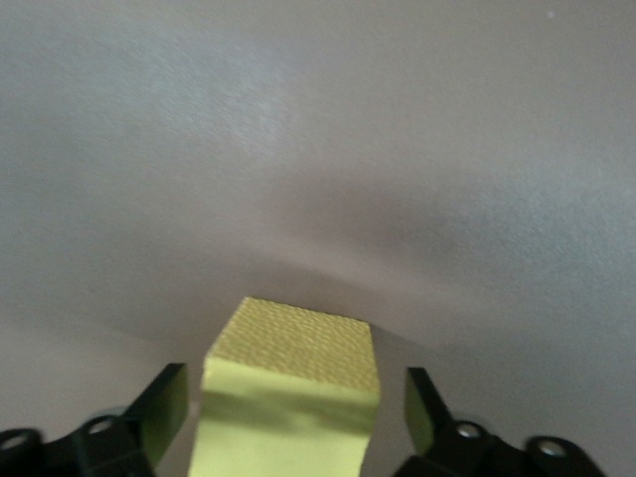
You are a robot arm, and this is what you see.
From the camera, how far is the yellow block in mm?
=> 127
